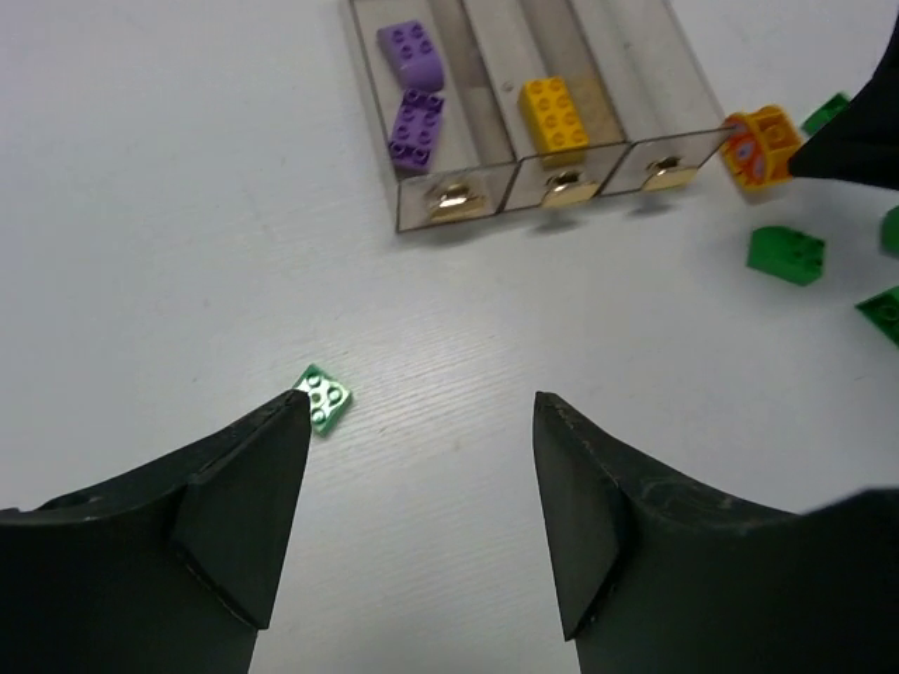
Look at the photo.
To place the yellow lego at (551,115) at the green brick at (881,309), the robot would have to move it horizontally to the right in the image.
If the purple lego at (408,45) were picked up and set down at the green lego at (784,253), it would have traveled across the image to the right.
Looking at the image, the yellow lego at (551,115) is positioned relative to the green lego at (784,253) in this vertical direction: up.
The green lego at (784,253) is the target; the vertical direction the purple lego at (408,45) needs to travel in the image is down.
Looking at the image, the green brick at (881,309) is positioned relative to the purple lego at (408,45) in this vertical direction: down.
